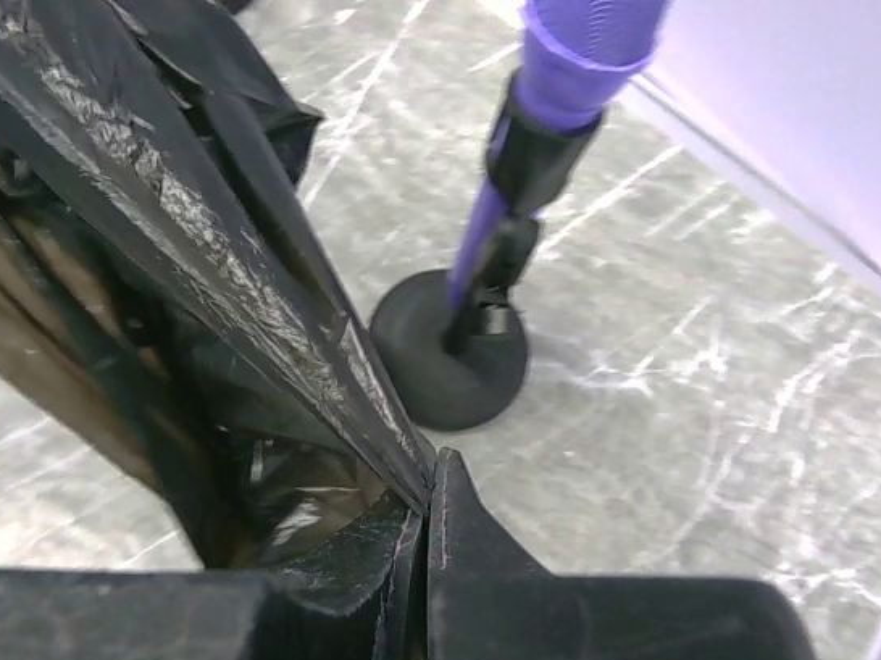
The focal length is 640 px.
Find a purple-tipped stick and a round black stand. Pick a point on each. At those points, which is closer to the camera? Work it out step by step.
Purple-tipped stick: at (584, 47), depth: about 21.3 cm
Round black stand: at (452, 394), depth: about 43.0 cm
Compare the depths: 21.3 < 43.0
Closer to the camera: purple-tipped stick
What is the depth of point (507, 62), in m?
0.511
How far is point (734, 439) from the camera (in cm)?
47.5
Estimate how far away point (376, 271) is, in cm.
45.4
